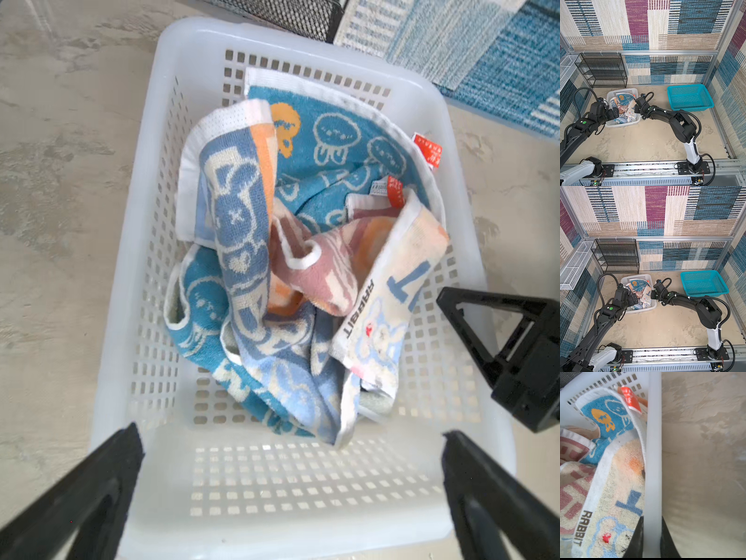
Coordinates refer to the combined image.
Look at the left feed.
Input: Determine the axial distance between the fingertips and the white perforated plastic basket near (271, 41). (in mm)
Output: 259mm
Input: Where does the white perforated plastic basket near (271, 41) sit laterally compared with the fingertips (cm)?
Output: left by 1.1cm
